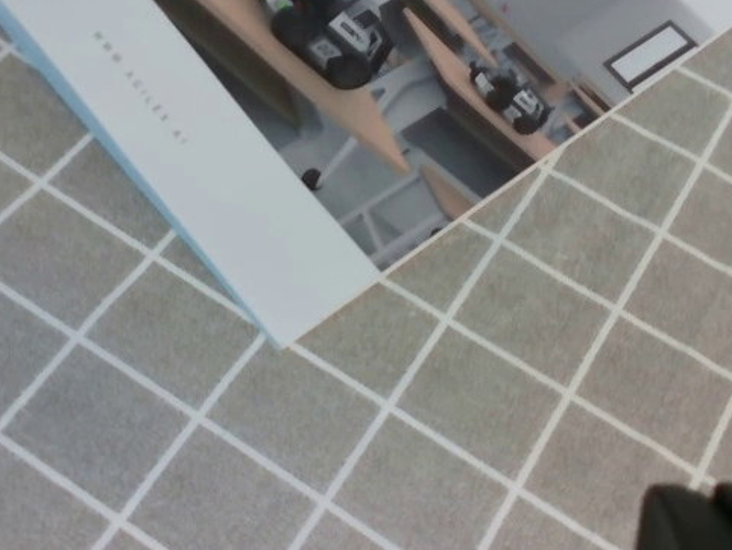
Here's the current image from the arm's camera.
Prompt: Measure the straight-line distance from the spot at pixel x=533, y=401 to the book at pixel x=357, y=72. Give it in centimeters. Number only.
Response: 14.1

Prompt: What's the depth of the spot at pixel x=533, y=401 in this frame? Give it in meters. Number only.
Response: 0.310

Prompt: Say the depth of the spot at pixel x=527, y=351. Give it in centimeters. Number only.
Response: 31.8

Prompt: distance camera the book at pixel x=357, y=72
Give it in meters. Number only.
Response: 0.354

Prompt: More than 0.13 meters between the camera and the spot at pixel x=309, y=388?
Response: yep

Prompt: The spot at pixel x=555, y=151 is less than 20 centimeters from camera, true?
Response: nope

